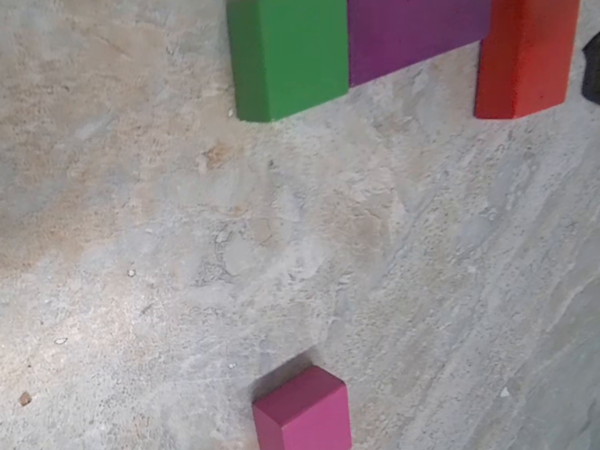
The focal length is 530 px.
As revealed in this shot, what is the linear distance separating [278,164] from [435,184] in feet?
0.249

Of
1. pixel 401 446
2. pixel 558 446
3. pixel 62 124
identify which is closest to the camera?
pixel 62 124

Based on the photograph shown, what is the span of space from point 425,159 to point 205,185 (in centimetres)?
9.4

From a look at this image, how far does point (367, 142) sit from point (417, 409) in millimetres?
121

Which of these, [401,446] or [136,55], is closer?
[136,55]

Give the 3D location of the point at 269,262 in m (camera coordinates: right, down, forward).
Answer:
(-0.011, 0.012, 0.184)

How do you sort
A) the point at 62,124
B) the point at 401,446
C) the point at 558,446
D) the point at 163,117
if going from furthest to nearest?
the point at 558,446
the point at 401,446
the point at 163,117
the point at 62,124

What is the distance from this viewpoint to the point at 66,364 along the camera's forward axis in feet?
0.453

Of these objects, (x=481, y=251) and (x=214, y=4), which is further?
(x=481, y=251)

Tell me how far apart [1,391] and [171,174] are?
0.075 metres

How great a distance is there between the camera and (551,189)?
285 mm

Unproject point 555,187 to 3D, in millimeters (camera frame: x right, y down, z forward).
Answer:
(101, -13, 287)

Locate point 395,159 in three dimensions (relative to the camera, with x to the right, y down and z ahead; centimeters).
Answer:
(2.9, -2.1, 21.4)

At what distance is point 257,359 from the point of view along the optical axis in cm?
19.0

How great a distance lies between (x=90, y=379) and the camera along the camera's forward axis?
145 millimetres

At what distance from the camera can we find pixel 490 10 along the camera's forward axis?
0.725ft

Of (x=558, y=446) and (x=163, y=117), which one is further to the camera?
(x=558, y=446)

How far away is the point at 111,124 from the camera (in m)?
0.135

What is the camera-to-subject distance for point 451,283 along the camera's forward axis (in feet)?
0.834

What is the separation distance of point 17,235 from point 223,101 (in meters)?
0.069

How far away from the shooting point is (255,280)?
181 millimetres

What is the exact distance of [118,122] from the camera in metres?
0.136

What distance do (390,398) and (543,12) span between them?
13.9 centimetres
